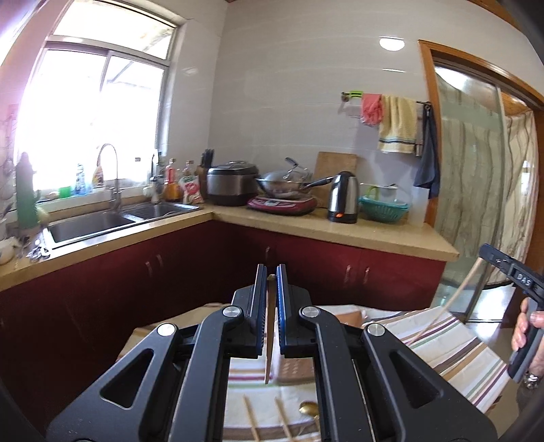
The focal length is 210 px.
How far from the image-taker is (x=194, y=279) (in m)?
0.952

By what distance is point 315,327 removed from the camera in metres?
0.067

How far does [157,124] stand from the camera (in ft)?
4.222

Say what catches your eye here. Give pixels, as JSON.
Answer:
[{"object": "striped cloth", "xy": [452, 343]}, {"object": "chopstick", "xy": [270, 340]}]

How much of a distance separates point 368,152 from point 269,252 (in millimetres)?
863

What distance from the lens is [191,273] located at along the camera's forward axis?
932 mm

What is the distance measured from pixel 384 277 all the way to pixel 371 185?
1.651 feet

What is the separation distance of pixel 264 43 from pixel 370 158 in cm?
127.6

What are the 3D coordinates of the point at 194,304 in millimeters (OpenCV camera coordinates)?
(-395, 432, 958)

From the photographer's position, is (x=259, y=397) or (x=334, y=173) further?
(x=334, y=173)

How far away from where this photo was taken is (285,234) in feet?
2.866

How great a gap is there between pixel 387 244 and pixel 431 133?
799mm

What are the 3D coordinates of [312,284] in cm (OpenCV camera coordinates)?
(17.5, 27.6, 85.3)

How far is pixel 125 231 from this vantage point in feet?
2.048

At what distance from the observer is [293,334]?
0.067m

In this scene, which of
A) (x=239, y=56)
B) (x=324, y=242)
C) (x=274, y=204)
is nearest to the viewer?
(x=324, y=242)

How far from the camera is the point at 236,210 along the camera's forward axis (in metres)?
1.066

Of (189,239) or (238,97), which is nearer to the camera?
(189,239)
